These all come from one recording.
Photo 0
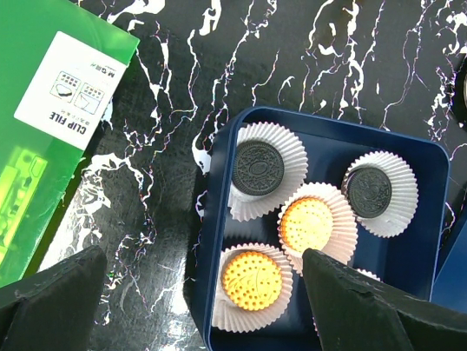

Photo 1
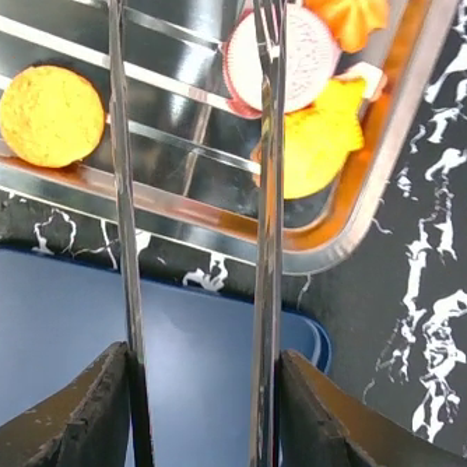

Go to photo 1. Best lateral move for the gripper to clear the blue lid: right.
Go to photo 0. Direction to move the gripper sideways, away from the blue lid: left.
